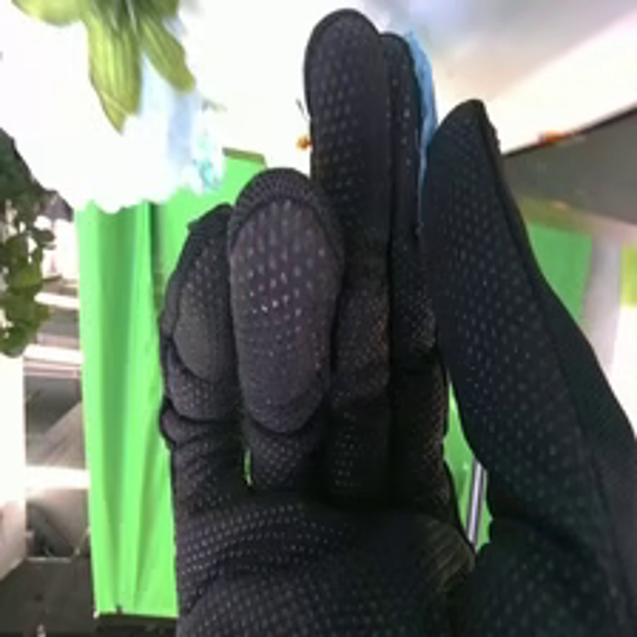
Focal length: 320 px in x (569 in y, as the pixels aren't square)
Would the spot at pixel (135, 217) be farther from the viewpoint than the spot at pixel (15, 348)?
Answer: No.
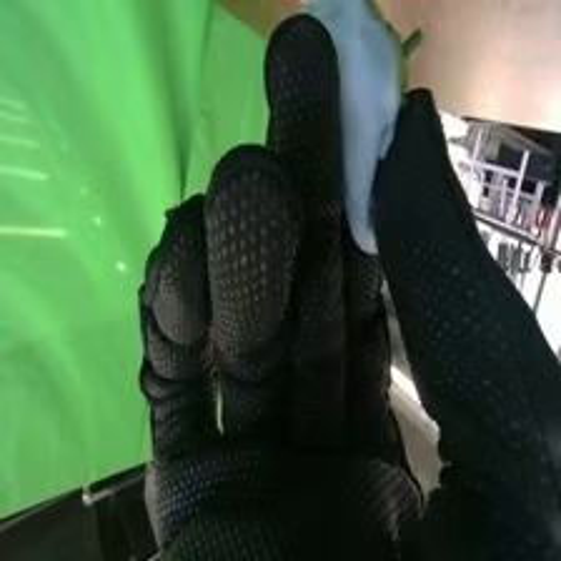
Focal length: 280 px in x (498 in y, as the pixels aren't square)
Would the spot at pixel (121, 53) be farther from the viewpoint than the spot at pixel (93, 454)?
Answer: No.
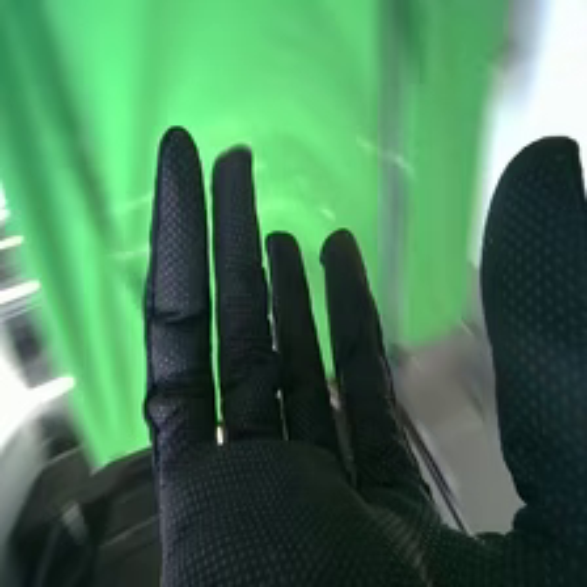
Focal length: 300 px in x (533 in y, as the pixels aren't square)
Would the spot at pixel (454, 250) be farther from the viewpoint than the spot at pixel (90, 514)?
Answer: No.
